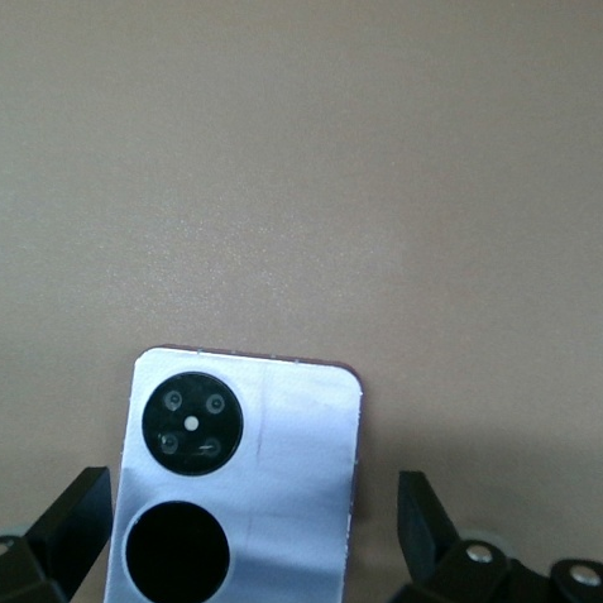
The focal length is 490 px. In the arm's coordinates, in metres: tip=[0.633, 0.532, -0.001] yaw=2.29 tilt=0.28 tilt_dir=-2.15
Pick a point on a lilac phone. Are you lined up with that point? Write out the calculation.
Lilac phone: pixel (244, 474)
Spot straight below the gripper: (259, 483)
Error right in the picture ≈ -0.004 m
Error up in the picture ≈ 0.003 m
Picture right, in the arm's axes = (cos(yaw), sin(yaw)) = (cos(2.29), sin(2.29)) = (-0.659, 0.752)
Picture up, in the arm's axes = (-sin(yaw), cos(yaw)) = (-0.752, -0.659)
Move = error right · picture right + error up · picture up = -0.004 · (-0.659, 0.752) + 0.003 · (-0.752, -0.659) = (0.000, -0.005) m
Target = tip + move = (0.633, 0.532) + (0.000, -0.005) = (0.633, 0.527) m
Distance to move = √(0.000² + (-0.005)²) = 0.005 m
Lined up (within 0.02 m)? 0.005 < 0.02, so yes
